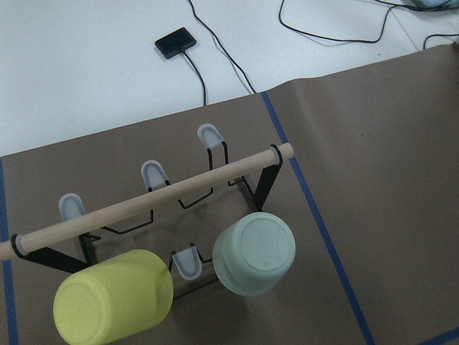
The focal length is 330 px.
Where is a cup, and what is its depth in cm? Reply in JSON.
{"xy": [254, 251], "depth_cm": 26.6}
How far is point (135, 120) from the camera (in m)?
0.62
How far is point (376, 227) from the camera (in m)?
0.44
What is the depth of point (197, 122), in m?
0.50
